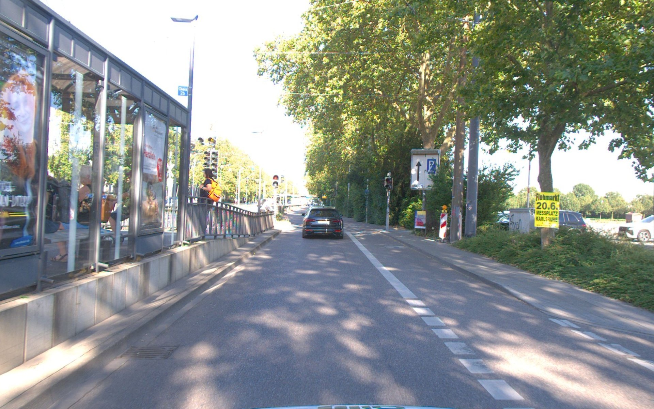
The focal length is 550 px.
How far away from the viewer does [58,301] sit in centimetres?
528

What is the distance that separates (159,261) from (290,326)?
2727mm

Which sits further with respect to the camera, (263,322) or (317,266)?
(317,266)

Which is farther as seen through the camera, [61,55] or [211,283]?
[211,283]

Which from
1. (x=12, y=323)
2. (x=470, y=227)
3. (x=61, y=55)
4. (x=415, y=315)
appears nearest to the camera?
(x=12, y=323)

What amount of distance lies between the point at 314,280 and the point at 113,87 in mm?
6026

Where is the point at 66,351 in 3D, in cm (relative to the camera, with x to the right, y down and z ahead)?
(-264, 142, 546)

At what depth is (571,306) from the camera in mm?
9012

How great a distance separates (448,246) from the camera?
22512 millimetres

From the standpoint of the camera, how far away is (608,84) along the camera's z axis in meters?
13.4

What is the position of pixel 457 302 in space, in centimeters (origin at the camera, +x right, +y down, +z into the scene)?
(208, 161, 918)

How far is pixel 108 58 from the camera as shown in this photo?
24.1 ft

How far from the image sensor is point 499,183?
80.1ft

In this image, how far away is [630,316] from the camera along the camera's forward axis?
27.8ft

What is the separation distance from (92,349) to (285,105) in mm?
24815

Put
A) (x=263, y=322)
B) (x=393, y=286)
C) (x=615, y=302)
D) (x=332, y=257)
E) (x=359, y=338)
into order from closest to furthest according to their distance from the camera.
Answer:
(x=359, y=338)
(x=263, y=322)
(x=615, y=302)
(x=393, y=286)
(x=332, y=257)

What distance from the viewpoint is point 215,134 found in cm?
2993

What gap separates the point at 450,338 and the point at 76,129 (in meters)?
4.86

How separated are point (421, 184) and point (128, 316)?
74.6ft

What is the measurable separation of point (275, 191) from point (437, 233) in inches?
456

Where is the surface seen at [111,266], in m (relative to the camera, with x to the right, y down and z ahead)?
(-3.00, 0.85, 7.46)

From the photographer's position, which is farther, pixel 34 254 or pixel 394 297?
pixel 394 297

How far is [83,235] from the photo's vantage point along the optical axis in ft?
23.4
